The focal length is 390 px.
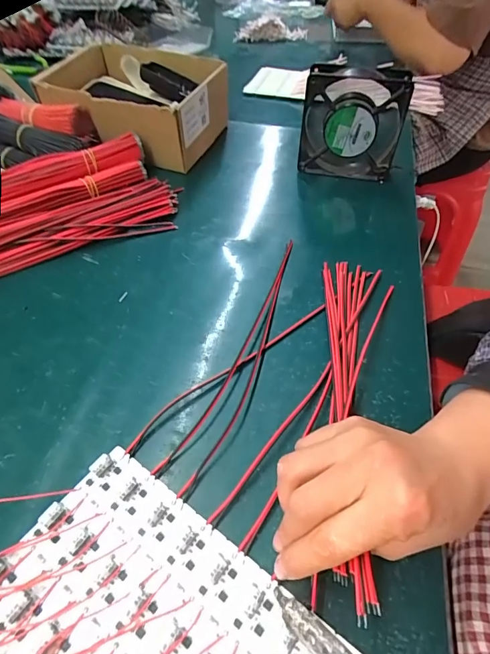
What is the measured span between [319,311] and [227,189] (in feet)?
0.763

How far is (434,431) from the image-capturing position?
0.254 meters

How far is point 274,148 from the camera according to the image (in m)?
0.579

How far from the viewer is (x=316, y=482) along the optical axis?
21.0 centimetres

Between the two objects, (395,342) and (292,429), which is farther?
(395,342)

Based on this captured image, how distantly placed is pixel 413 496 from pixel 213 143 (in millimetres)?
529

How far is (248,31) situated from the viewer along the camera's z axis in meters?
0.953

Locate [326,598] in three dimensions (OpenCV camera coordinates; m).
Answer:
(0.047, 0.155, 0.225)

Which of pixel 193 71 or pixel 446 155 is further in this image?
pixel 446 155

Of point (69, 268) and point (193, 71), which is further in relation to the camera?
point (193, 71)

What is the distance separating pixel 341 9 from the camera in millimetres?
1012

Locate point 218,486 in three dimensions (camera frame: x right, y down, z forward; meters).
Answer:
(-0.018, 0.108, 0.267)

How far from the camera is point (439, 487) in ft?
0.666

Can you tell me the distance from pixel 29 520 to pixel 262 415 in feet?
0.556

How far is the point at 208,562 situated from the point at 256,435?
87mm

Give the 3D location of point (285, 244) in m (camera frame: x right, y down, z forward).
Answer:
(0.045, -0.091, 0.433)

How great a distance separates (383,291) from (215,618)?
302 millimetres

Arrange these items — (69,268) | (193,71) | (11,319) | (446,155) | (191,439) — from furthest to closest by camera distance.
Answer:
(446,155), (193,71), (69,268), (11,319), (191,439)

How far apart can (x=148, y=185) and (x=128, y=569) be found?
1.324 feet

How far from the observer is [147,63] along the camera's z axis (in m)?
0.583

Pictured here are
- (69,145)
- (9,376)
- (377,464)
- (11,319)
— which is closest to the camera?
(377,464)

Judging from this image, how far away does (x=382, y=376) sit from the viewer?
323 millimetres

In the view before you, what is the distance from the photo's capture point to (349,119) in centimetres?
47.0
